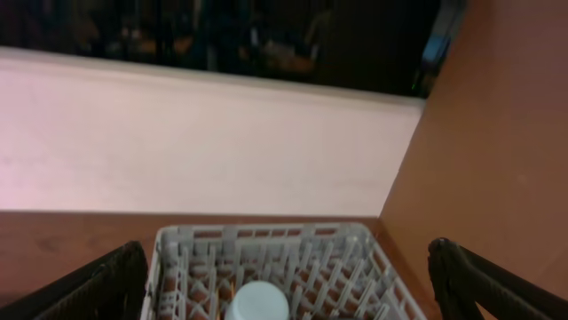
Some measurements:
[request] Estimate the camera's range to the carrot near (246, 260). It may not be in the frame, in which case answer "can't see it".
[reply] can't see it
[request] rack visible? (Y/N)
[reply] Y
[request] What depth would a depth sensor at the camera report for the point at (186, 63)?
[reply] 66.2 cm
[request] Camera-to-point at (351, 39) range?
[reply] 69.9 cm
